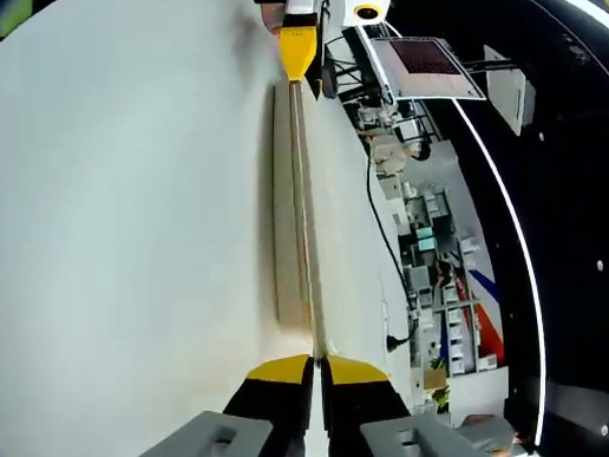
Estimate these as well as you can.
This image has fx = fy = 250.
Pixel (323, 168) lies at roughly 306mm from the camera.
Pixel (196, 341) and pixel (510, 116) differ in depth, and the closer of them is pixel (196, 341).
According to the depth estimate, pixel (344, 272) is 290mm from the camera.
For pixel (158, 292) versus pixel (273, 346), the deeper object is pixel (273, 346).
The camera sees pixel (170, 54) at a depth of 102mm.
